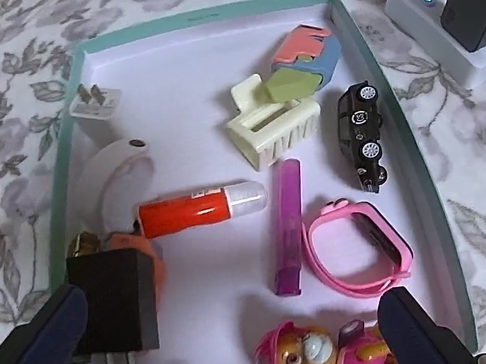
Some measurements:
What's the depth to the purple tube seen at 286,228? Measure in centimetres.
19.6
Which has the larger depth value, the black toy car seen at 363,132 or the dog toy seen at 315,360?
black toy car
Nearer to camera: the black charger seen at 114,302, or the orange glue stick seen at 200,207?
black charger
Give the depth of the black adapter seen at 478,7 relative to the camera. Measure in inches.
7.3
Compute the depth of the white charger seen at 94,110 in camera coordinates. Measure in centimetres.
22.1
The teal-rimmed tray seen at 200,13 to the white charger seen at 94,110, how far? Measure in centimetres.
12.9
